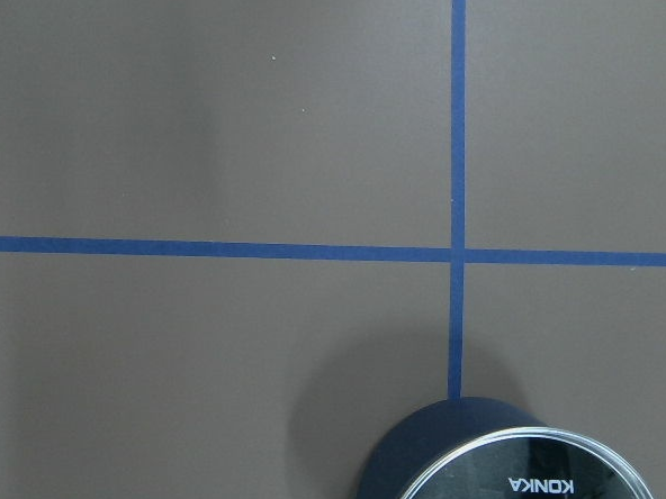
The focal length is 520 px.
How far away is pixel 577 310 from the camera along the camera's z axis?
38.4 cm

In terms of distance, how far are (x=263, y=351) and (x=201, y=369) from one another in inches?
1.70

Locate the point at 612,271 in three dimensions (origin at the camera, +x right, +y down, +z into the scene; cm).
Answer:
(20.7, 1.6, 38.7)

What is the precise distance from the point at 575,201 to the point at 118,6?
1.135ft

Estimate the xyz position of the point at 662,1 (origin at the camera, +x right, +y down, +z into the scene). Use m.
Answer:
(0.246, -0.185, 0.390)

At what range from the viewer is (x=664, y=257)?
0.392 m

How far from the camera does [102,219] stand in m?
0.346

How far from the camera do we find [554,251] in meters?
0.382

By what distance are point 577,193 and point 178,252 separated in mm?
288

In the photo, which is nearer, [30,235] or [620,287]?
[30,235]

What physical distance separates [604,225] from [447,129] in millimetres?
138

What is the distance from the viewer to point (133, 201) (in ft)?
1.141

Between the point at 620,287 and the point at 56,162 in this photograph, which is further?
the point at 620,287

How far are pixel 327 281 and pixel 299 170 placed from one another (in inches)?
3.13

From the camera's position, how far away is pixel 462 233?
0.374 m

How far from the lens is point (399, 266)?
0.369m

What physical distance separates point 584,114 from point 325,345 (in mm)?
253

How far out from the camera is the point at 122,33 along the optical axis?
1.136 ft

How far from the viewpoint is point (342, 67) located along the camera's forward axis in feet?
1.191

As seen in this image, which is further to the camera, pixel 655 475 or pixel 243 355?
pixel 655 475

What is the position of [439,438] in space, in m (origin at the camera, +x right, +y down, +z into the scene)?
(0.064, 0.113, 0.312)
